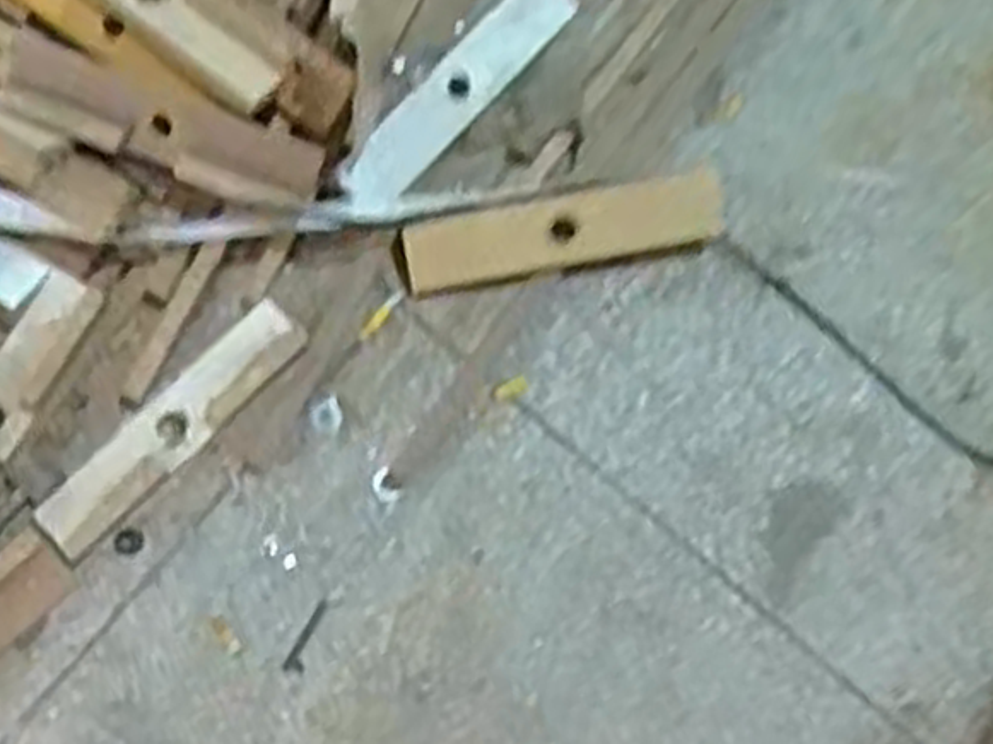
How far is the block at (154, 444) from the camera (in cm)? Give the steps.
Edges: (49, 537), (293, 320)
Actual size ≈ 30.8 cm
Size in pixels = √((293 - 49)² + (537 - 320)²) = 327 px
Focal length ≈ 1310 px
Depth = focal length × actual size / size in pixels = 1310 × 30.8 / 327 = 123.4 cm
